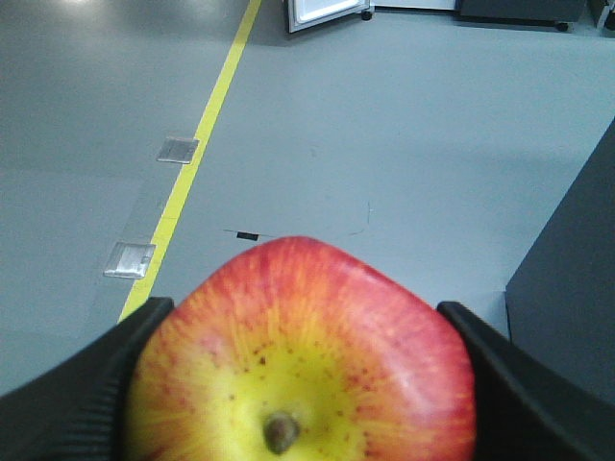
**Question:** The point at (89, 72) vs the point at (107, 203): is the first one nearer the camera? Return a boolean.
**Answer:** false

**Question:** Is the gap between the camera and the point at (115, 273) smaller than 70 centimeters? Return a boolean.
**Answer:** false

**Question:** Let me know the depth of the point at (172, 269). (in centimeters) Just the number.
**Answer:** 137

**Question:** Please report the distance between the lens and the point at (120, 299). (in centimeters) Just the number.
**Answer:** 132

